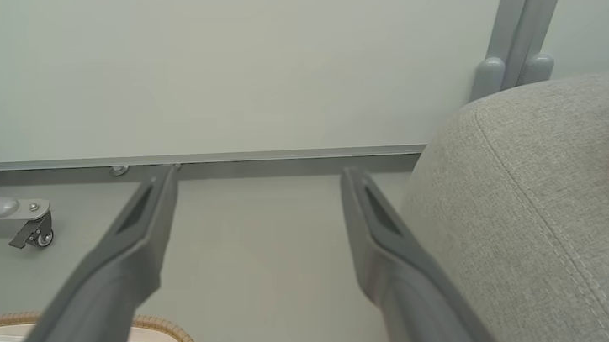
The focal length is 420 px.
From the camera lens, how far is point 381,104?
69.2 centimetres

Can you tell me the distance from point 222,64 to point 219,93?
5.4cm

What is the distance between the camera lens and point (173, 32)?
1.929ft

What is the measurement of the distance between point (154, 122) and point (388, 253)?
0.674 meters

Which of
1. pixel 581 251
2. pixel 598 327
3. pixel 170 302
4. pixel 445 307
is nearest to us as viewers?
pixel 445 307

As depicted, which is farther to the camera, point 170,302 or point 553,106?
point 170,302

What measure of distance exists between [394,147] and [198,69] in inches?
14.36

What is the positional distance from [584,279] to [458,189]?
0.118m

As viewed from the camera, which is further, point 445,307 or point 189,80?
point 189,80

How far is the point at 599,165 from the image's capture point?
294mm

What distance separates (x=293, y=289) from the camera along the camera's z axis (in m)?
0.623

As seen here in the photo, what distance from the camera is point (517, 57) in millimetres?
648

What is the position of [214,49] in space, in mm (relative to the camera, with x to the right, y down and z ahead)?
(-138, -186, 613)

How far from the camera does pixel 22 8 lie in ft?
1.787

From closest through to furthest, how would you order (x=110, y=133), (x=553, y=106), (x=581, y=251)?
(x=581, y=251) < (x=553, y=106) < (x=110, y=133)

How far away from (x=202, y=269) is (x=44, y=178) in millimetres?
453

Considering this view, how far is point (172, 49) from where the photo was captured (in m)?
0.607

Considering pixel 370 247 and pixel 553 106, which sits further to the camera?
pixel 553 106

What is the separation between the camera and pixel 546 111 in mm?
351

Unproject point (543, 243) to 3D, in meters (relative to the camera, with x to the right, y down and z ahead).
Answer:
(0.146, 0.044, 0.279)

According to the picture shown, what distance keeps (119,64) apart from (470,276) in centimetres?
56.4

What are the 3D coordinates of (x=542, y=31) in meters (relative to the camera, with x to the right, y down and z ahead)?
(0.339, -0.201, 0.626)

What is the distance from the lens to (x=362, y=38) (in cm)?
61.6
